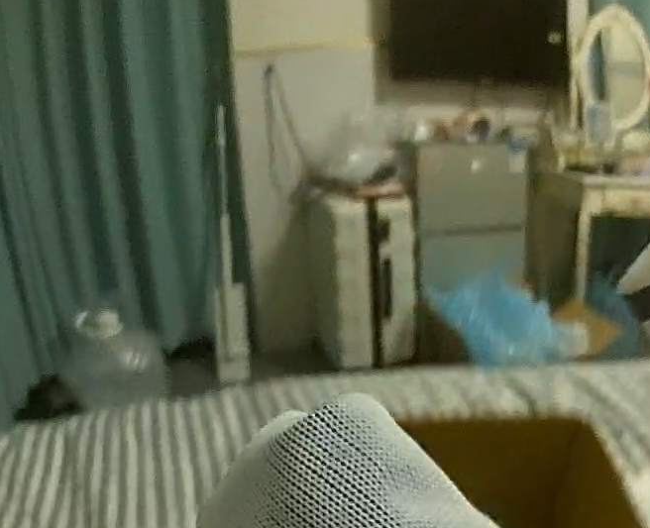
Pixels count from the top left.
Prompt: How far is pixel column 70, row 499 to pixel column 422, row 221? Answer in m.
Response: 1.59 meters

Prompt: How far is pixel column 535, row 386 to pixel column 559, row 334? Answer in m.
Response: 1.11 meters

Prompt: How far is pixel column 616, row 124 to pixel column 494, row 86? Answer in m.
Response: 0.54 meters

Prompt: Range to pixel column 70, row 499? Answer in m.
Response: 0.51 meters

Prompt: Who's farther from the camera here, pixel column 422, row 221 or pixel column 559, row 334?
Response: Pixel column 422, row 221

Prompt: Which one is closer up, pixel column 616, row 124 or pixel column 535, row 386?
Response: Pixel column 535, row 386

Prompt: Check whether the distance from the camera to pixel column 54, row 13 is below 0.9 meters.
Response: No

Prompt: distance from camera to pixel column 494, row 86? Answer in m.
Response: 2.26 meters

